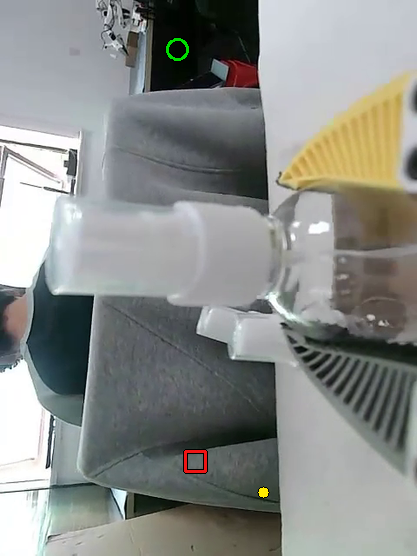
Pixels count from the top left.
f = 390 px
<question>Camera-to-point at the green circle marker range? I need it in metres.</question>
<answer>2.00 meters</answer>
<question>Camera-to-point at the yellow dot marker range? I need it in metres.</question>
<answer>0.47 meters</answer>
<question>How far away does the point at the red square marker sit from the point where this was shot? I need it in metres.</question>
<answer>0.46 meters</answer>
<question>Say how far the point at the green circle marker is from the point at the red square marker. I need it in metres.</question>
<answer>2.08 meters</answer>
